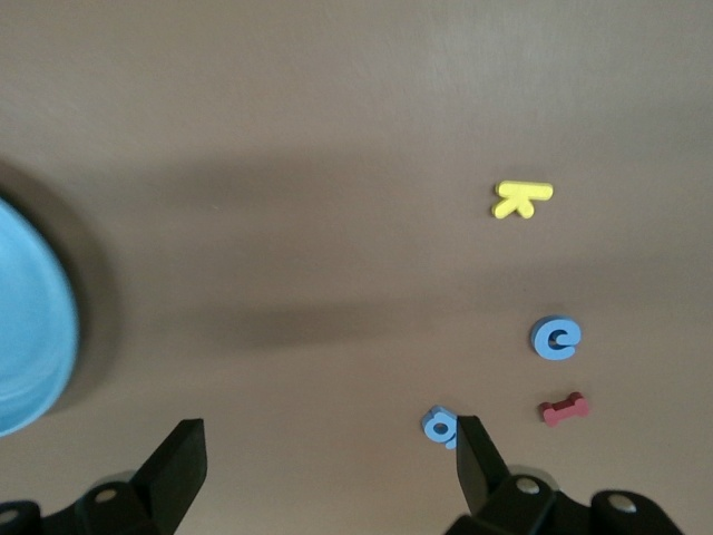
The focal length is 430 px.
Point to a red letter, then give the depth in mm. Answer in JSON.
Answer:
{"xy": [565, 409], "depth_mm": 313}

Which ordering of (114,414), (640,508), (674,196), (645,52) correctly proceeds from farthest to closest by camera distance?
1. (114,414)
2. (674,196)
3. (645,52)
4. (640,508)

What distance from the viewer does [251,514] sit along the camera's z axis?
35.3 cm

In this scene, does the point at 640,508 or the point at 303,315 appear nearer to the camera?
the point at 640,508

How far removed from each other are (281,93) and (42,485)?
0.357m

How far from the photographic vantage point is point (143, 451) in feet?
1.089

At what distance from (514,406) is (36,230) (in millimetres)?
351

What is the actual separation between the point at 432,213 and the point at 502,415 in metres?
0.165

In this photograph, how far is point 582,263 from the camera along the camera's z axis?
0.285 m

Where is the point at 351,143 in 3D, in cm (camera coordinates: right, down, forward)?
(-0.4, -7.6, 25.9)

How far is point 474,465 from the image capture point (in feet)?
0.403

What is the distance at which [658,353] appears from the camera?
1.005 ft

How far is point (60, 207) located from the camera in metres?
0.271

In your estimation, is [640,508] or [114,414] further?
[114,414]

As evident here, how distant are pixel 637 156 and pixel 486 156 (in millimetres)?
94

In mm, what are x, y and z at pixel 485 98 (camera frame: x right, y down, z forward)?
(74, -100, 252)

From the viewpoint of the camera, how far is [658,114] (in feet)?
0.836

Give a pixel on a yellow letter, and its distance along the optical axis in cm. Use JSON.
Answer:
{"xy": [520, 200], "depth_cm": 26.3}

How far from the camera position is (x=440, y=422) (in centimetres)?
32.4
